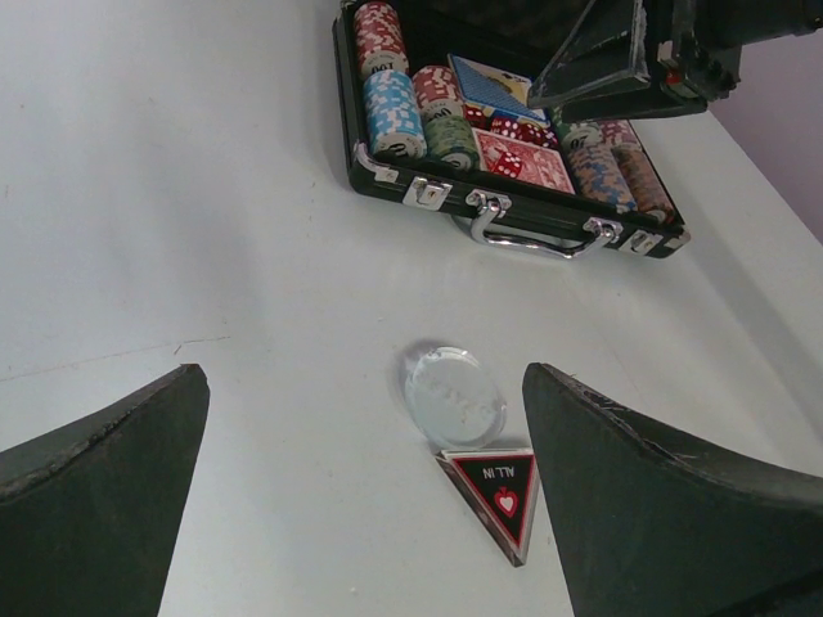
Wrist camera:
Input: Based on this wrist cam shot, is the red die at [507, 167] left of where the TCP is now? (Y/N)
Output: N
Input: What is the distance between the camera and the silver latch at [427, 193] in m?
Output: Close to 0.373m.
Input: What distance lies between the case handle and the tips of the gripper in m?
Output: I estimate 0.265m.
Input: Along the approach direction, how far must the gripper still advance to reach the red die at [507, 167] in m?
Output: 0.275m more.
